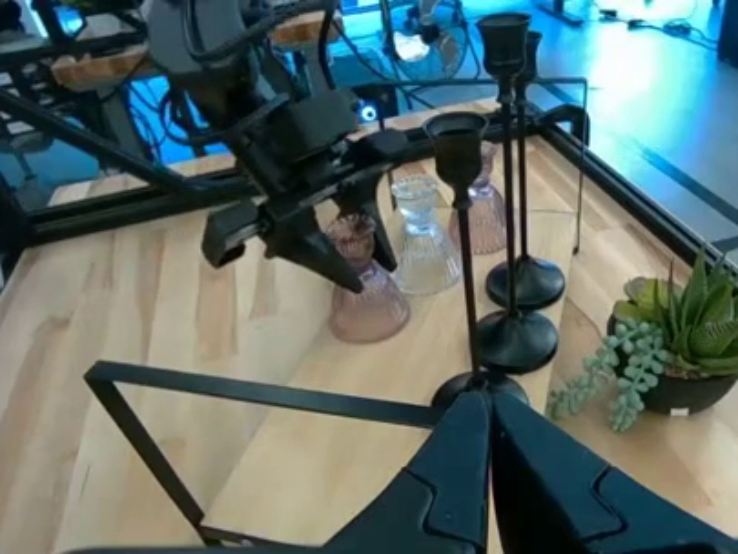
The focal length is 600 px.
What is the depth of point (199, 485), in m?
0.446
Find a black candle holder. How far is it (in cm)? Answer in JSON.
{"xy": [454, 128], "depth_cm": 36.6}
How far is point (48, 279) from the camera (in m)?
0.703
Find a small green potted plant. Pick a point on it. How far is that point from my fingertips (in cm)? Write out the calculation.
Where the fingertips would meet: pixel (498, 430), depth ≈ 10.9 cm
Small green potted plant: pixel (693, 330), depth ≈ 39.3 cm
Ahead = object depth - fingertip depth = 39.3 - 10.9 = 28.4 cm
Right of the fingertips ≈ 15.7 cm
Down from the fingertips ≈ -1.7 cm
Distance = sqrt(ahead^2 + right^2 + down^2) = sqrt(28.4^2 + 15.7^2 + (-1.7)^2) = 32.5 cm
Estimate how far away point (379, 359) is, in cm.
46.9
